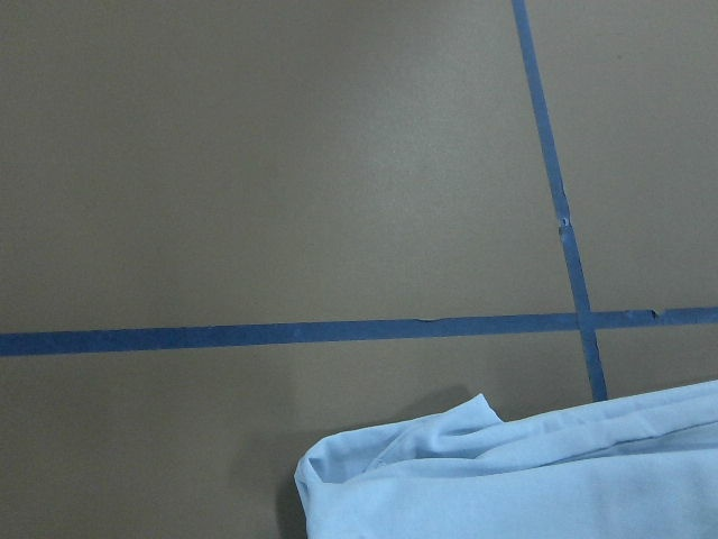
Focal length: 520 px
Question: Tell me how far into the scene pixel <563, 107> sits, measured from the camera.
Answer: The depth is 34.2 cm.

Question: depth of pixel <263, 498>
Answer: Depth: 23.5 cm.

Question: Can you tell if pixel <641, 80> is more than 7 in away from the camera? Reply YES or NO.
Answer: YES.

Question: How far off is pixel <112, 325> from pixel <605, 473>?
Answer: My estimate is 24.9 cm.

